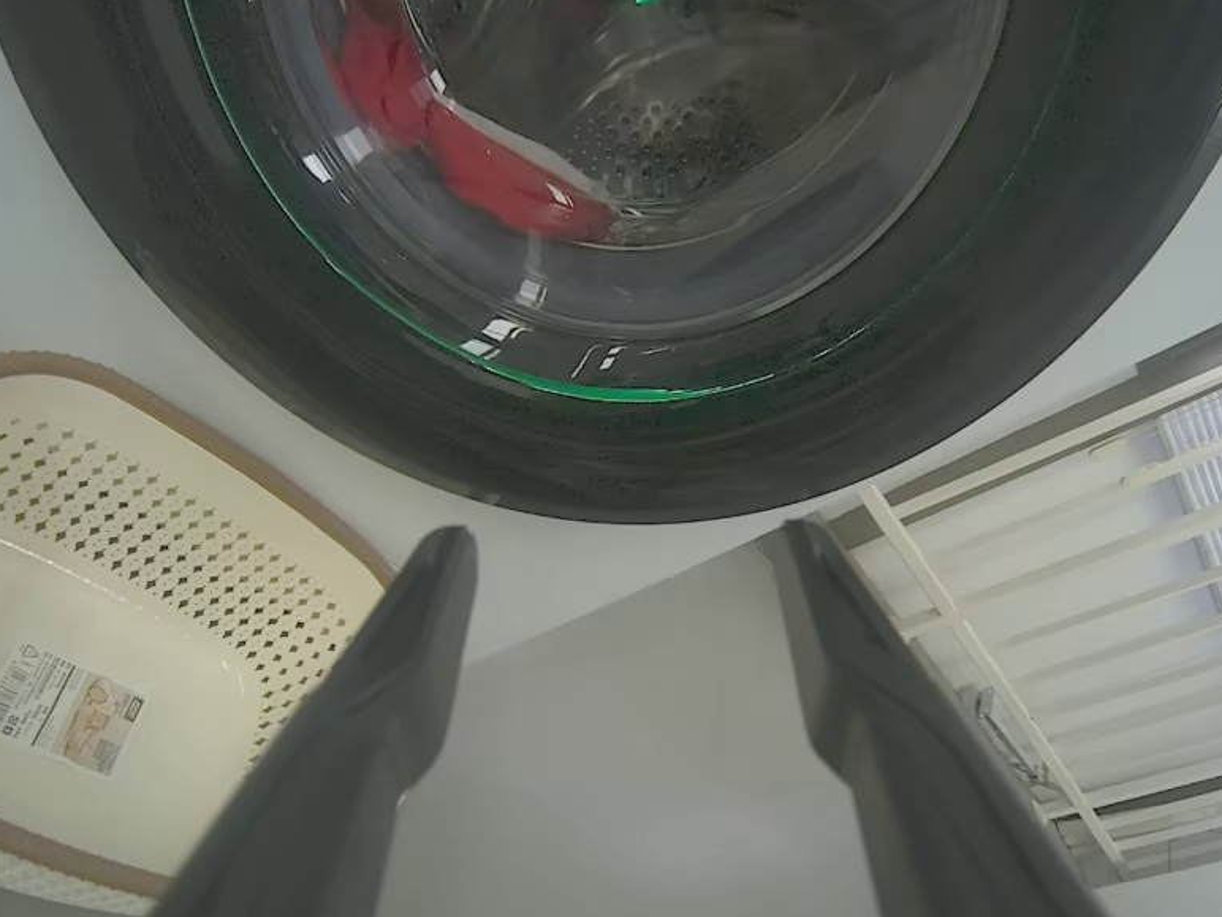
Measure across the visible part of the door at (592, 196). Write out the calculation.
True size ≈ 46.3 cm
Opposite edges: (81, 196), (1192, 196)
Size in the image = 1192 − 81 = 1111 px
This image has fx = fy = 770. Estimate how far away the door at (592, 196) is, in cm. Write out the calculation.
Distance = focal length × true size / size in the image = 770 × 46.3 / 1111 = 32.1 cm
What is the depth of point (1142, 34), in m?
0.276
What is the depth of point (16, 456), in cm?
42.5
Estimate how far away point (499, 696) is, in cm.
75.6
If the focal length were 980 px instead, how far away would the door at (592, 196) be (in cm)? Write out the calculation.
Distance = focal length × true size / size in the image = 980 × 46.3 / 1111 = 40.8 cm
